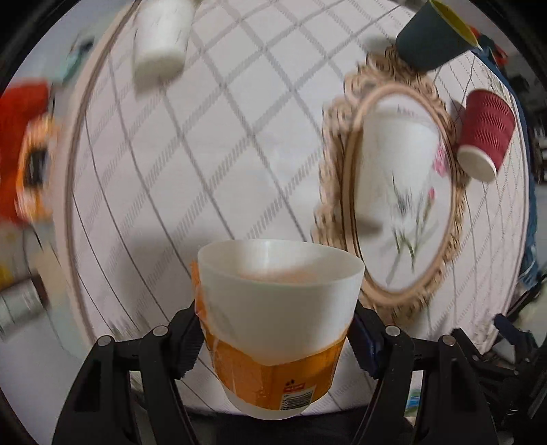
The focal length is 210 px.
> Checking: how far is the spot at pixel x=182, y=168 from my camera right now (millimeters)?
162
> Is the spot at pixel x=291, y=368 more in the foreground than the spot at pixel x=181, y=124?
Yes.
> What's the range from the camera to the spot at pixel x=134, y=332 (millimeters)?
182
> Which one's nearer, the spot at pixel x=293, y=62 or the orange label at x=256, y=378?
orange label at x=256, y=378
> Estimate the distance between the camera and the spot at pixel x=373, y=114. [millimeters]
161
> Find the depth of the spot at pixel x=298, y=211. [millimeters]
171
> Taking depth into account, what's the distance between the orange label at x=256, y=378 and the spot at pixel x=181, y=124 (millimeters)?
192
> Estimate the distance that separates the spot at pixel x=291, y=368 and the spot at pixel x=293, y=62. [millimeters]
227
